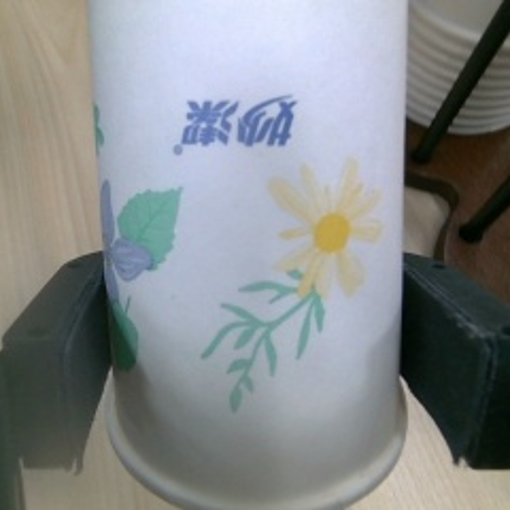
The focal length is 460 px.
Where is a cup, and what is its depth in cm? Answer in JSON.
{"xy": [247, 90], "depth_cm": 5.4}
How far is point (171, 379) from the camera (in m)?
0.065
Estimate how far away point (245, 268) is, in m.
0.059
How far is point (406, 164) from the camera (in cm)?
18.8
